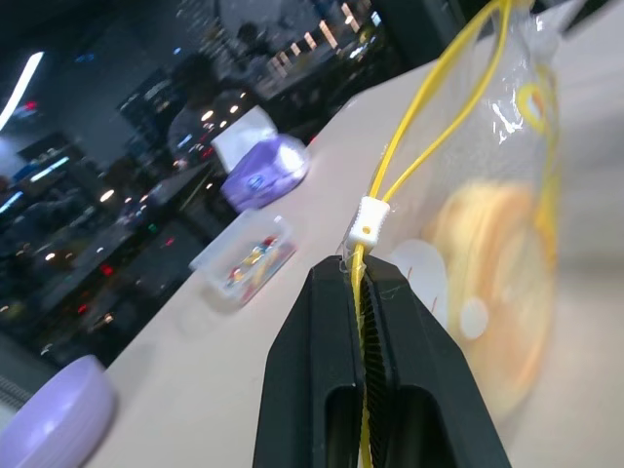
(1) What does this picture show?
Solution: It shows a black gripper at the white slider of a clear pouch with yellow trim, on a pale table beside a window with a night view of city lights.
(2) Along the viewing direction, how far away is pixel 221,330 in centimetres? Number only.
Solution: 38.8
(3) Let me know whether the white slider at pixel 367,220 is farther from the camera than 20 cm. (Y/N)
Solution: N.
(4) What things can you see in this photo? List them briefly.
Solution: Black gripper, clear pouch with yellow trim, clear plastic box, purple packet, purple bowl, window
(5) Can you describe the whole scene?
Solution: A black gripper is over a pale table, with a yellow strip and a white slider at its fingertips and a clear, yellow-trimmed pouch beside it. Further back on the table are a small clear box with colorful items inside, a purple packet and a purple bowl. Behind the table, a dark window shows city lights at night.
